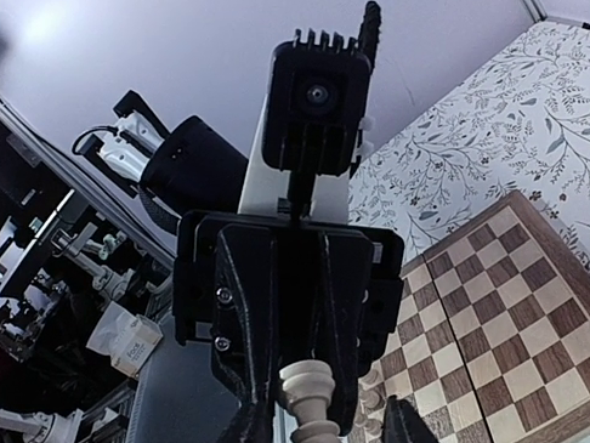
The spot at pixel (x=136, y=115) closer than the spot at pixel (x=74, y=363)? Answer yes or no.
Yes
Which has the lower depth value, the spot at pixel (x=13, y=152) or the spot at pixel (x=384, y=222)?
The spot at pixel (x=384, y=222)
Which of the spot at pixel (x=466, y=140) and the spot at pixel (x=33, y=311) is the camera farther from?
The spot at pixel (x=33, y=311)
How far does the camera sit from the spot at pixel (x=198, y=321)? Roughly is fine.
18 centimetres
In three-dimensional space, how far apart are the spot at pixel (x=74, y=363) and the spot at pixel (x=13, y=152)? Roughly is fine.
307 centimetres
